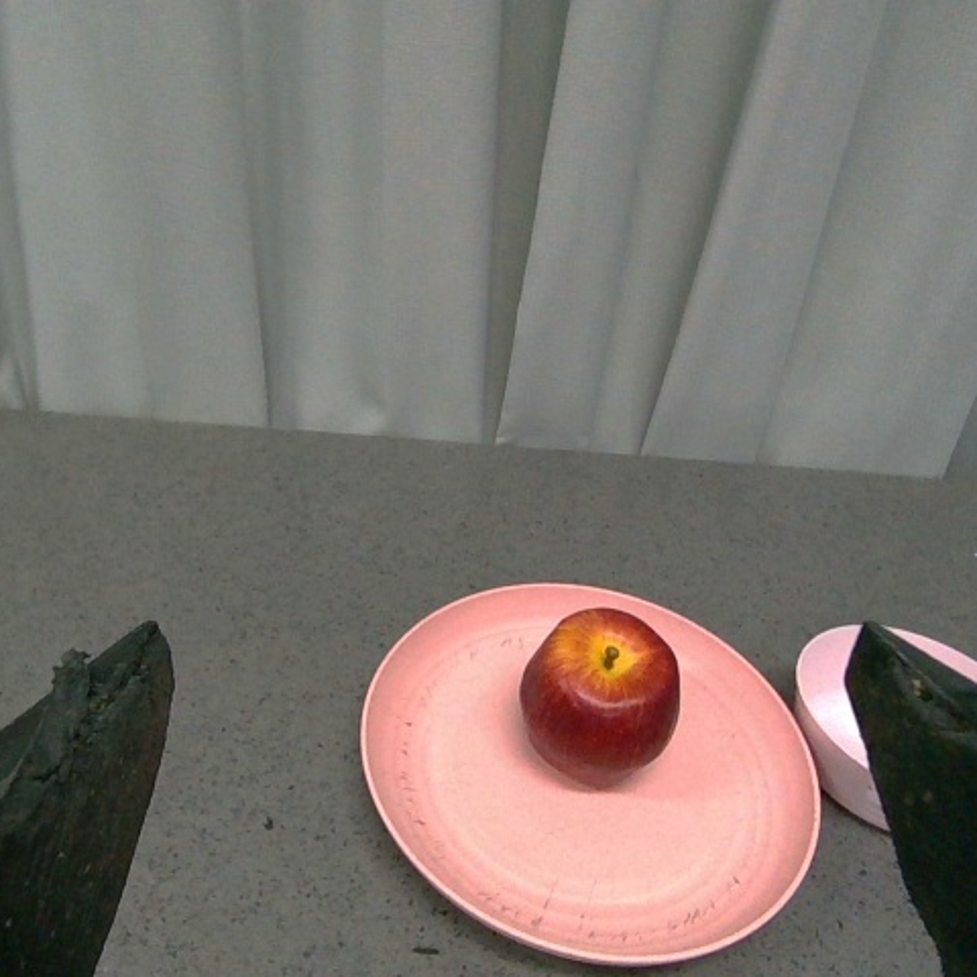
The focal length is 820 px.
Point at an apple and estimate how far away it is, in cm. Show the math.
Position in the image: (601, 680)
Opposite edges: (551, 763), (652, 630)
Size in pixels = √((652 - 551)² + (763 - 630)²) = 167 px
Actual size ≈ 8.3 cm
Depth = focal length · actual size / size in pixels = 820 · 8.3 / 167 = 40.8 cm
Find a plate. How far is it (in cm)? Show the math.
Position in the image: (664, 866)
Opposite edges: (378, 668), (801, 879)
Size in pixels = √((801 - 378)² + (879 - 668)²) = 473 px
Actual size ≈ 22.4 cm
Depth = focal length · actual size / size in pixels = 820 · 22.4 / 473 = 38.8 cm
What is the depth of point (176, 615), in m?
0.52
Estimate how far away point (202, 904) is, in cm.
36.0
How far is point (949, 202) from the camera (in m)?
0.58
